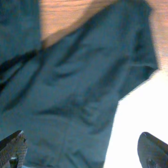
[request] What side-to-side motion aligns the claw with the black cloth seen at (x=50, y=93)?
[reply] left by 5.9 centimetres
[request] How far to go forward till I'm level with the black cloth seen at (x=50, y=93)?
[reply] 17.6 centimetres
